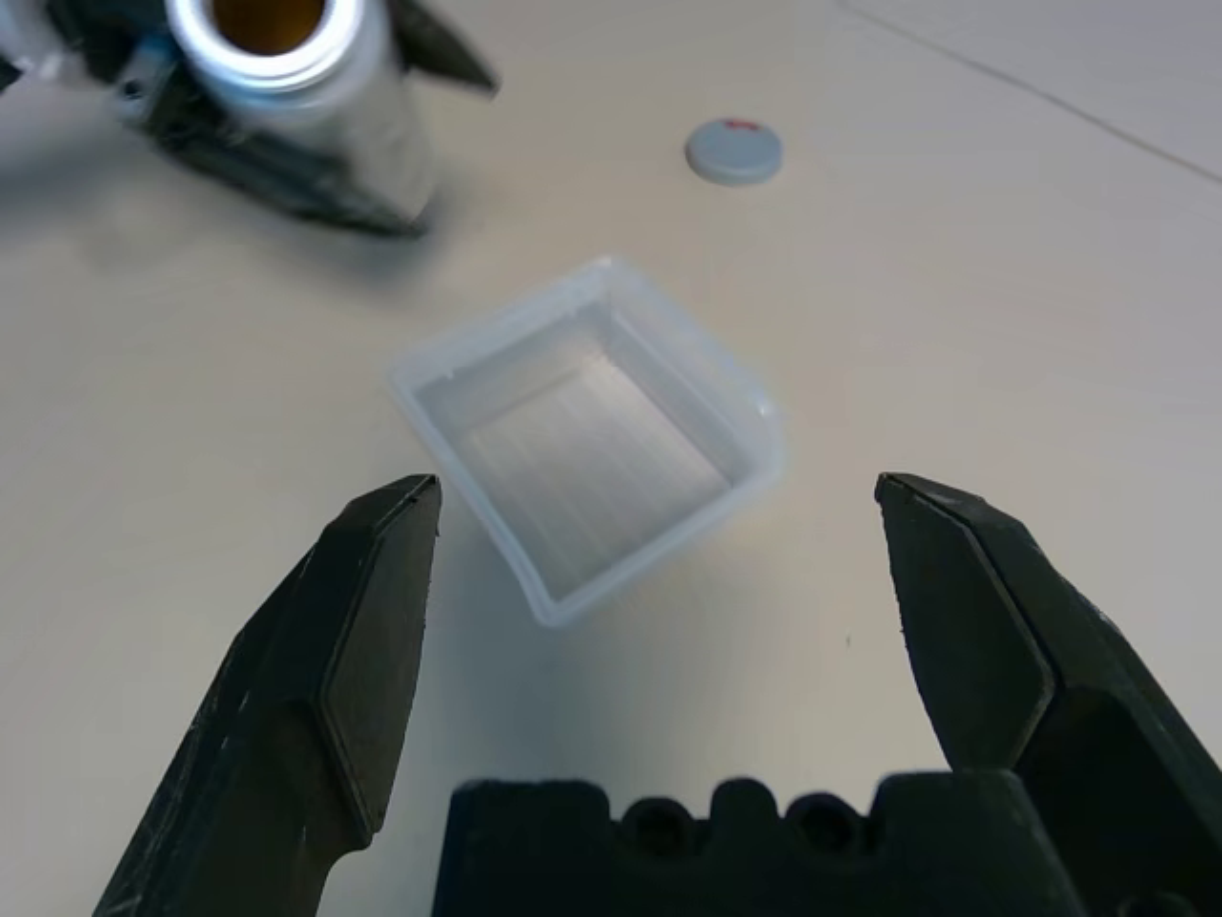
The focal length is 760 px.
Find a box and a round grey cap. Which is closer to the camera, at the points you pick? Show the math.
Box: pixel (594, 432), depth ≈ 29.4 cm
Round grey cap: pixel (734, 149), depth ≈ 39.3 cm
Comparison: 29.4 < 39.3
Closer to the camera: box
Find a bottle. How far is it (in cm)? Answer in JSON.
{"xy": [304, 67], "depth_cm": 20.3}
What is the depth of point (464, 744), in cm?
22.4
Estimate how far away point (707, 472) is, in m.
0.283
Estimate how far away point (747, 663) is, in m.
0.237
